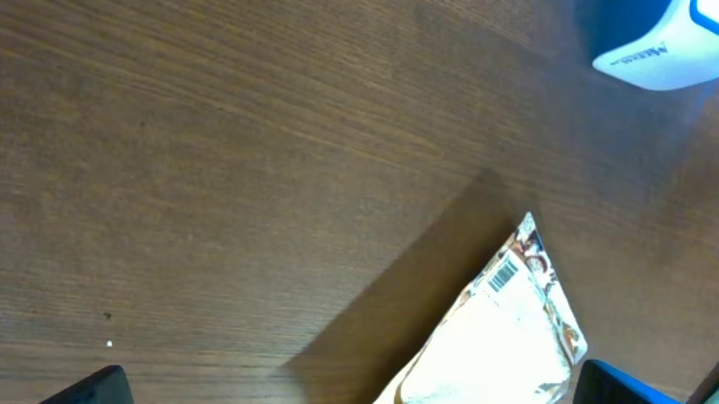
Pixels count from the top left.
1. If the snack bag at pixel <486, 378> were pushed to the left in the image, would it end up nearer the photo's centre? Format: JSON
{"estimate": "yes"}
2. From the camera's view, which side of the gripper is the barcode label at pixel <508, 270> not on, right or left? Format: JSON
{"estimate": "left"}
